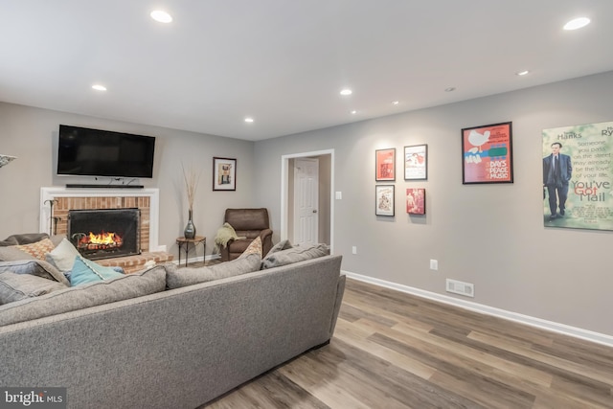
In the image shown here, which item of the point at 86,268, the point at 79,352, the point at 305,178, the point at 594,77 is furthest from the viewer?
the point at 305,178

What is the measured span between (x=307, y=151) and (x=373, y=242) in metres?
1.96

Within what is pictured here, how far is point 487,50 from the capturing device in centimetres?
223

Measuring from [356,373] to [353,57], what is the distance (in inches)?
94.8

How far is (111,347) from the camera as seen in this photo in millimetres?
1313

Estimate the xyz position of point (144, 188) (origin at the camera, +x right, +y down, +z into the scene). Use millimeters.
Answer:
(-2649, -266, 4793)

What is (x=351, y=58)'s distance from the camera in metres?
2.38

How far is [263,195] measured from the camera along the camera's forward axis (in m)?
6.04

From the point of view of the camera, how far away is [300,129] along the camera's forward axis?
504 centimetres

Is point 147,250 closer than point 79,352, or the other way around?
point 79,352

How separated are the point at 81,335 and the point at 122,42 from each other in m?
2.02

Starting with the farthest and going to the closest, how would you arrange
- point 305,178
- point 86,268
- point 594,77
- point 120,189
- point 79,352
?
point 305,178, point 120,189, point 594,77, point 86,268, point 79,352

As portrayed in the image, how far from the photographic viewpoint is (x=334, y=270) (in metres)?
2.38

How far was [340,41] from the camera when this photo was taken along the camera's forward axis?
2.12m

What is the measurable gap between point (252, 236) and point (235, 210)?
631 millimetres

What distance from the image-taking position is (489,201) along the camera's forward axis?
10.6 feet

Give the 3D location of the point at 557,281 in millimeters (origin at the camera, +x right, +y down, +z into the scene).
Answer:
(2424, 739, 2832)

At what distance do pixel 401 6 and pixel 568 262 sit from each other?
2.79 metres

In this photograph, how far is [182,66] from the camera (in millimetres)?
2559

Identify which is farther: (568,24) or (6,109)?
(6,109)

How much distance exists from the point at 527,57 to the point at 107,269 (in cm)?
346

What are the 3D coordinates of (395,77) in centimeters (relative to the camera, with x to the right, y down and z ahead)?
(82, -119, 273)

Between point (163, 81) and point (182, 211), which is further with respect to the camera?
point (182, 211)
